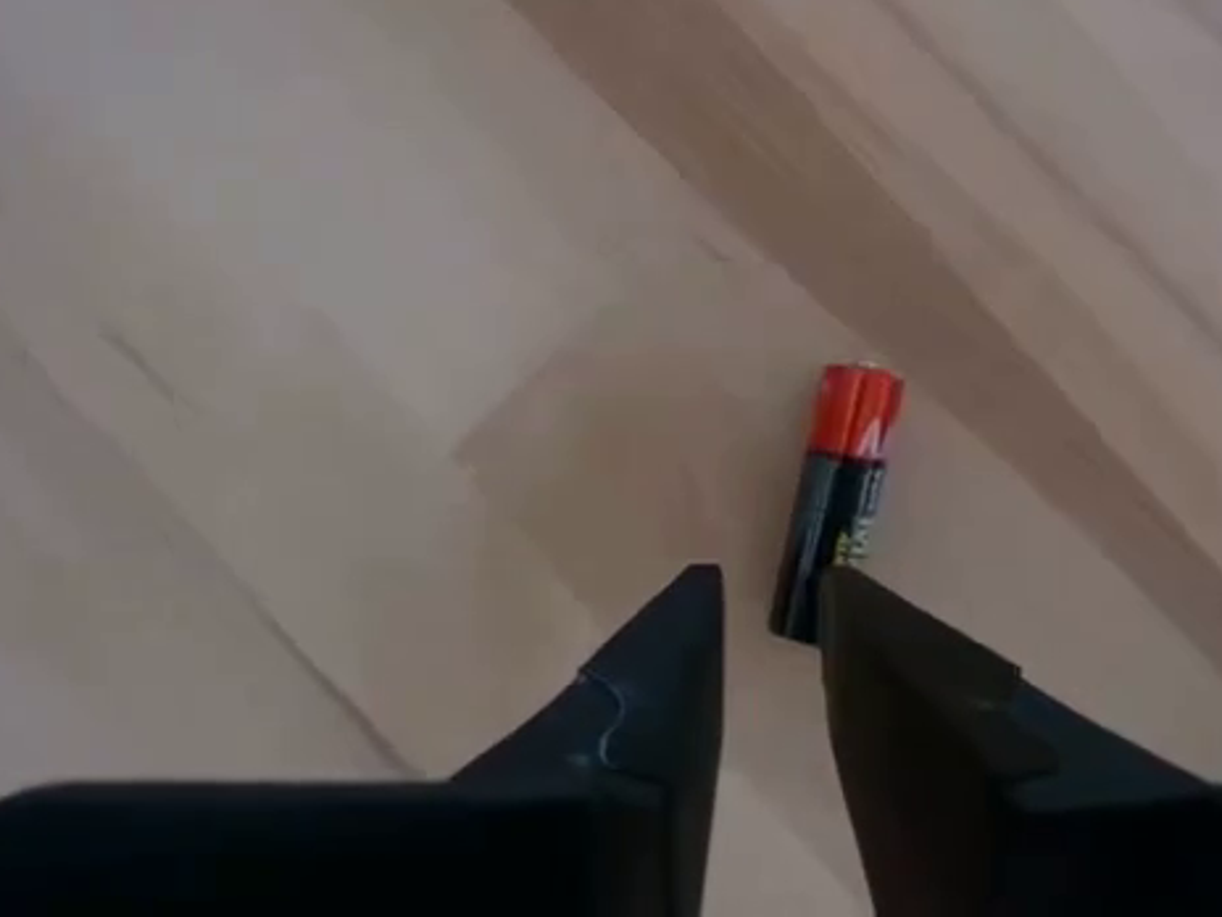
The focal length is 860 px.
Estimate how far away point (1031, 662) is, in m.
0.158
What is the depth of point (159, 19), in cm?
15.6
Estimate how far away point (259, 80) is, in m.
0.156
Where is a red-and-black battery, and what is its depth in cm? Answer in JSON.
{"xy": [857, 401], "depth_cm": 14.6}
